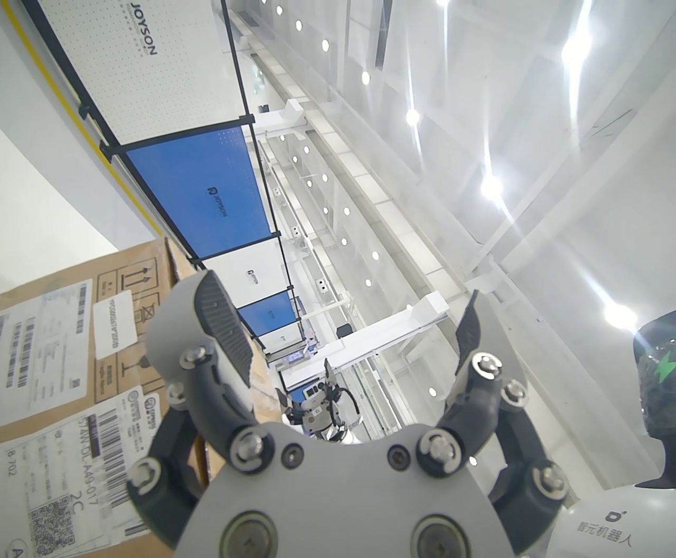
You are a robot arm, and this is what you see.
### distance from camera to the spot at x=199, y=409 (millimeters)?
69 millimeters.

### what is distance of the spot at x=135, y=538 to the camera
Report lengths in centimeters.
12.1 centimeters.

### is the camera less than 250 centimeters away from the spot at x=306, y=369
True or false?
False.

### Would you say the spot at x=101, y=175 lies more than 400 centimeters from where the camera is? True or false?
False.

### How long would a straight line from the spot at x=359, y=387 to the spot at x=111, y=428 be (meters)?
7.382 meters.

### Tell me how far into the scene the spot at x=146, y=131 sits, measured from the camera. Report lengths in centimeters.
178.2 centimeters.

